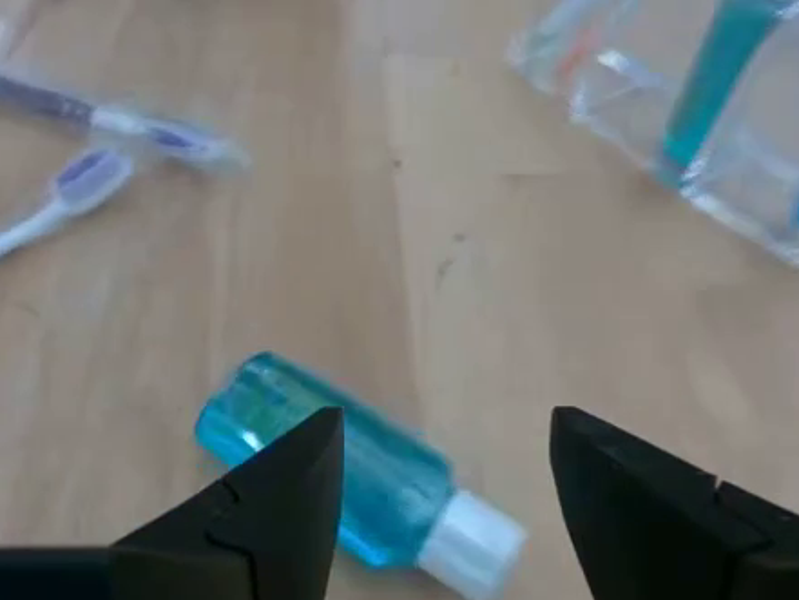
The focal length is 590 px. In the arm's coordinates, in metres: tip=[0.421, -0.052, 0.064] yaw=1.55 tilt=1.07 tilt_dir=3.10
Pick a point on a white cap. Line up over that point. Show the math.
White cap: at (470, 551)
Going straight down, the gripper lands at: (425, 524)
Error right in the image ~ 0.011 m
Error up in the image ~ -0.006 m
Image right, in the arm's axes = (cos(yaw), sin(yaw)) = (cos(1.55), sin(1.55)) = (0.021, 1.000)
Image up, in the arm's axes = (-sin(yaw), cos(yaw)) = (-1.000, 0.021)
Move = error right * image right + error up * image up = 0.011 * (0.021, 1.000) + (-0.006) * (-1.000, 0.021) = (0.006, 0.011) m
New position = tip + move = (0.421, -0.052) + (0.006, 0.011) = (0.427, -0.041) m
Length of the move = sqrt(0.006**2 + 0.011**2) = 0.013 m
Lined up to begin with (within 0.02 m)? 0.013 < 0.02, so yes
